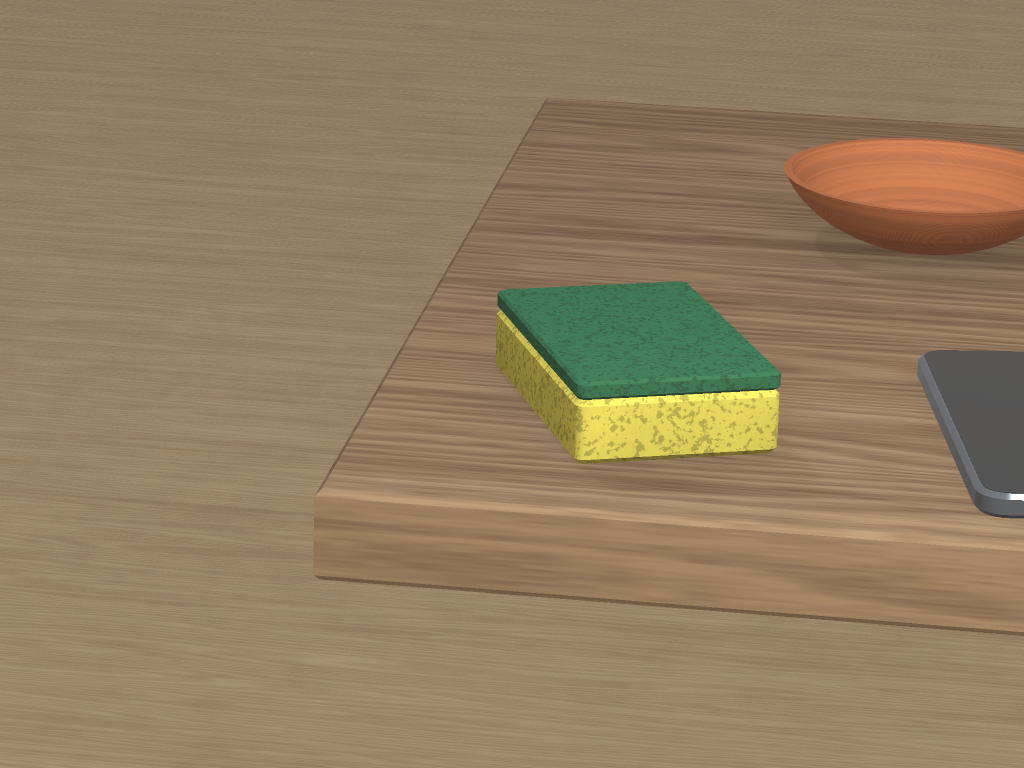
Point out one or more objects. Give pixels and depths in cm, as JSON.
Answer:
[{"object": "sponge", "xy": [637, 372], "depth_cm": 119.9}]

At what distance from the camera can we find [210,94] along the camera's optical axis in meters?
5.109

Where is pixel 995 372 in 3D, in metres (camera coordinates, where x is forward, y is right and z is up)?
(1.275, 0.163, 0.004)

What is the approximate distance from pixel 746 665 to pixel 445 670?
0.258 m

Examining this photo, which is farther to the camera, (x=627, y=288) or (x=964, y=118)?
(x=964, y=118)

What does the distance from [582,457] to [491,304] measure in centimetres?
17.6

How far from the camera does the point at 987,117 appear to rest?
5.115 metres

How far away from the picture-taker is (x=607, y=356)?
1.214 metres

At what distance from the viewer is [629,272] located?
1405 mm

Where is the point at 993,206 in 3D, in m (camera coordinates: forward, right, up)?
(1.484, 0.189, 0.070)

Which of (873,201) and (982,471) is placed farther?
(873,201)

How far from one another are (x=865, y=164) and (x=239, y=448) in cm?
226.7

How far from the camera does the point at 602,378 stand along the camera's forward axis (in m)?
1.192

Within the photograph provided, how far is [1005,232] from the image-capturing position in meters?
1.420

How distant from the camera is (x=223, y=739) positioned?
3045 millimetres

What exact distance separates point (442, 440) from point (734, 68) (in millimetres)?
4171

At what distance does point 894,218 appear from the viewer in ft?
4.625

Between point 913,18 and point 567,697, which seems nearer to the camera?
point 567,697
